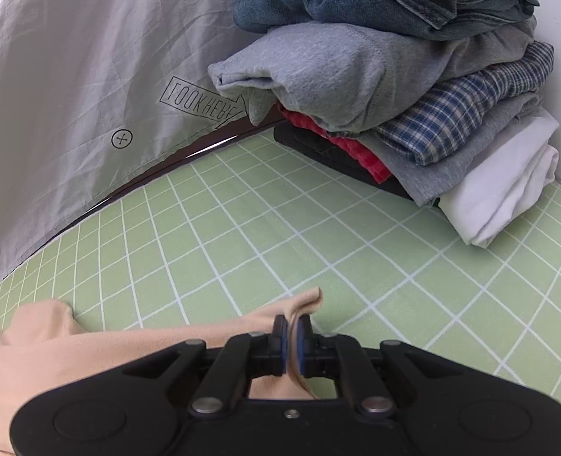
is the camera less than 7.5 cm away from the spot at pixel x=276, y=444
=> yes
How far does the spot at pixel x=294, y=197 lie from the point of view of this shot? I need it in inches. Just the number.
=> 11.4
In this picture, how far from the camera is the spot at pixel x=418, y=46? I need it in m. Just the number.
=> 0.139
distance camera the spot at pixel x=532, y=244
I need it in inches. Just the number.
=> 7.3
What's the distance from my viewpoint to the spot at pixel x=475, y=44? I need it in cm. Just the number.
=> 14.5
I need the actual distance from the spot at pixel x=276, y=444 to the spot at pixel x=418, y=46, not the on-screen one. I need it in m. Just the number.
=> 0.200
